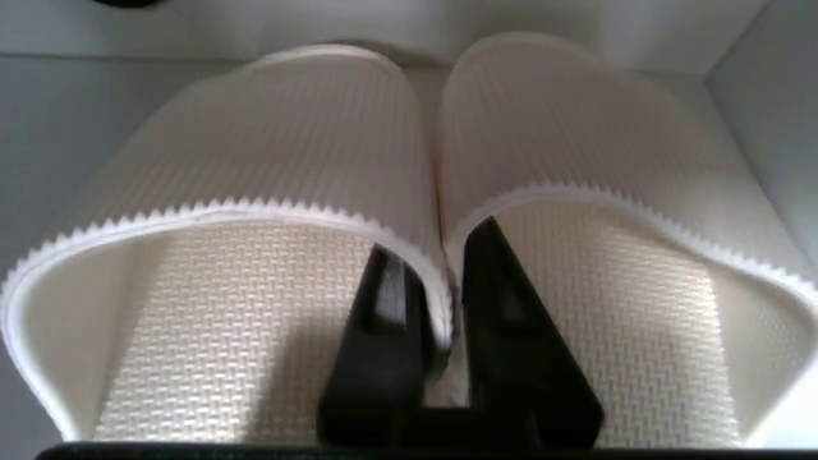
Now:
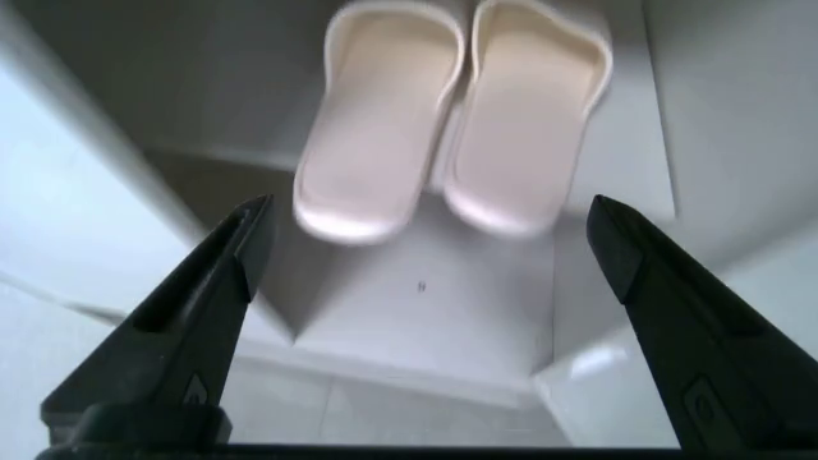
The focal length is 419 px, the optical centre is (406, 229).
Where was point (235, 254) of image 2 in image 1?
on the gripper
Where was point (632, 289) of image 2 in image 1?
on the gripper
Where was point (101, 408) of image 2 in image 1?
on the gripper
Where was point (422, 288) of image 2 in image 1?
out of view
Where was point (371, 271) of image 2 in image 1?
out of view
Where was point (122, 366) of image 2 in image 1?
on the gripper
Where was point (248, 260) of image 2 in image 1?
on the gripper
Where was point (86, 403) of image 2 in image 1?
on the gripper
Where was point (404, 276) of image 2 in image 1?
out of view
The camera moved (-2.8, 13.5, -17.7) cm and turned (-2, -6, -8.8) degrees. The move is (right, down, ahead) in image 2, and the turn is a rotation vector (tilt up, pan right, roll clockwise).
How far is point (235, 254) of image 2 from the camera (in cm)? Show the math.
Same point in image 1: it moves with the camera, so can't triangulate
Depth by eye ~ 9.5 cm
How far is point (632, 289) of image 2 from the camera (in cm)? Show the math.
Same point in image 1: it moves with the camera, so can't triangulate
Depth by eye ~ 10.2 cm
